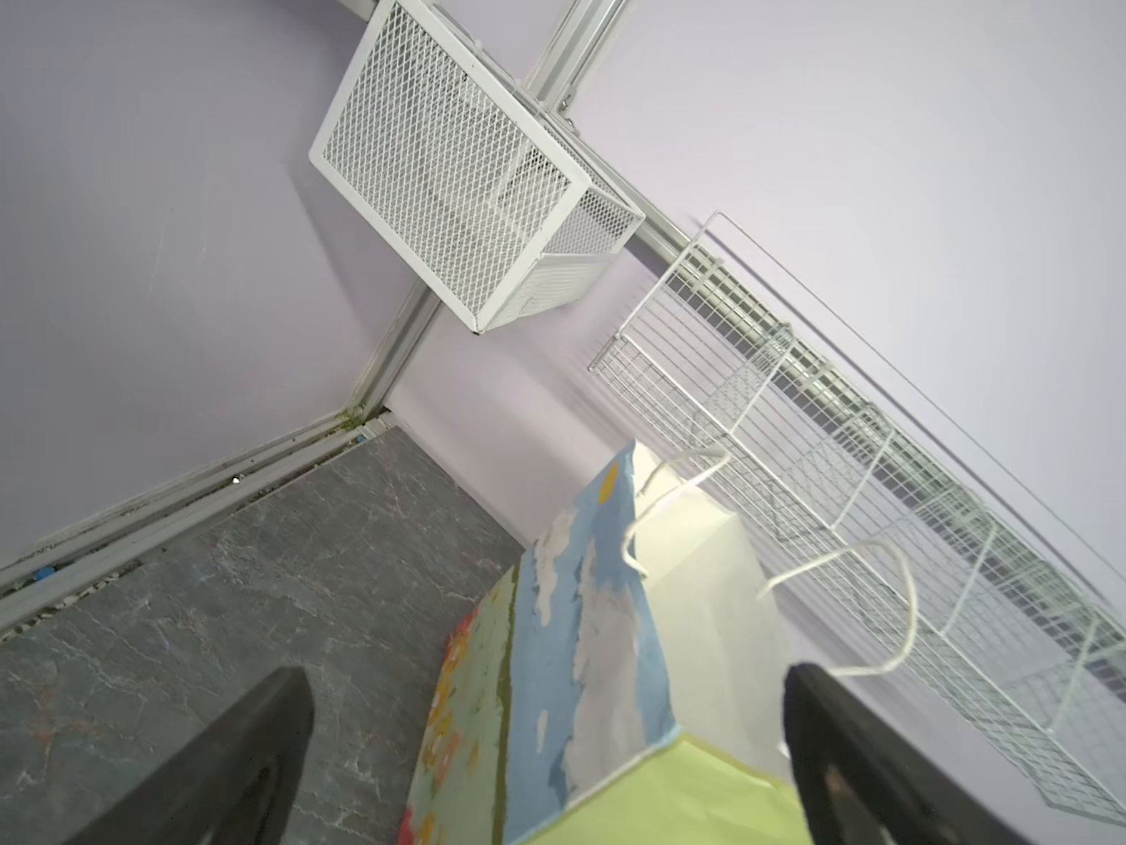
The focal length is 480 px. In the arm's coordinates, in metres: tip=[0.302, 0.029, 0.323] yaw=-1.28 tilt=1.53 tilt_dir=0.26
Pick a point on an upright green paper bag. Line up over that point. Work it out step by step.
Upright green paper bag: at (590, 668)
Where the gripper would land: below the image
Gap right in the image ~ 0.101 m
Gap up in the image ~ 0.095 m
Image right, in the arm's axes = (cos(yaw), sin(yaw)) = (cos(-1.28), sin(-1.28)) = (0.287, -0.958)
Image up, in the arm's axes = (-sin(yaw), cos(yaw)) = (0.958, 0.287)
Move = gap right * image right + gap up * image up = 0.101 * (0.287, -0.958) + 0.095 * (0.958, 0.287) = (0.120, -0.069) m
Goal = tip + move = (0.302, 0.029) + (0.120, -0.069) = (0.422, -0.040) m
Distance to move = sqrt(0.120**2 + (-0.069)**2) = 0.138 m
Lined up to begin with (within 0.02 m)? 0.138 >= 0.02, so no
